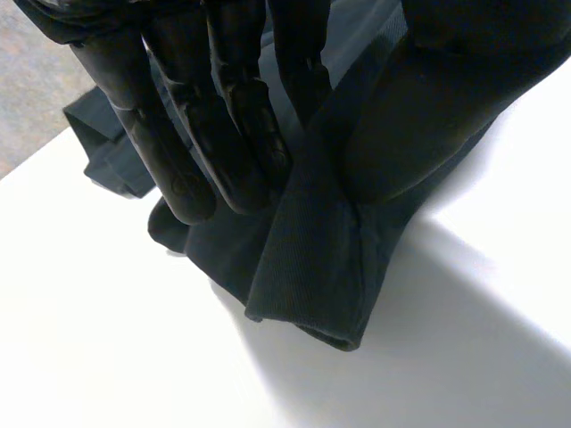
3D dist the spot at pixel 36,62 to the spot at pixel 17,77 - 0.04 metres
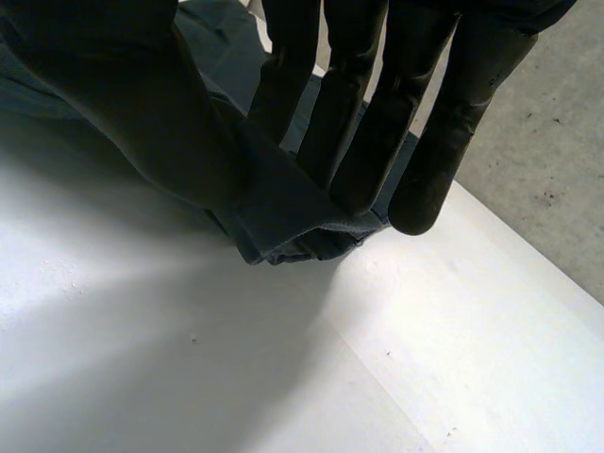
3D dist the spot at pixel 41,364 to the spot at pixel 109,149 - 0.14 metres
